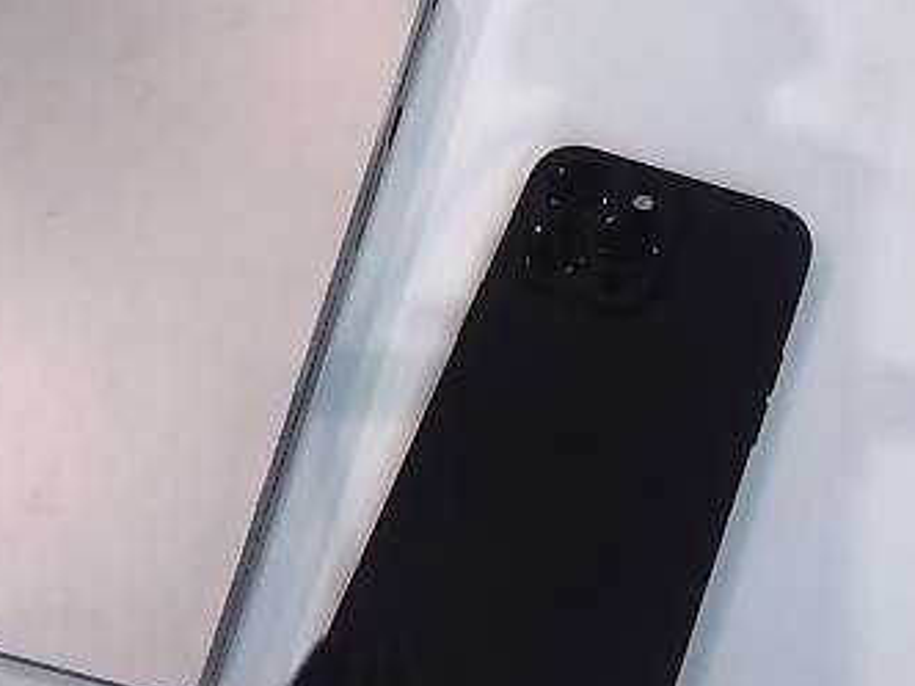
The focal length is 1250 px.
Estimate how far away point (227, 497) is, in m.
0.308
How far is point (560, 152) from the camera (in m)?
0.355
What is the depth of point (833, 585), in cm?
30.4
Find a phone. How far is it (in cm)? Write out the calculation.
Pixel: (530, 582)
Opposite edges: (420, 430), (724, 531)
Size in pixels = √((724 − 420)² + (531 − 430)²) = 320 px
Real size ≈ 7.9 cm
Distance = focal length × real size ÷ size in pixels = 1250 × 7.9 ÷ 320 = 30.9 cm
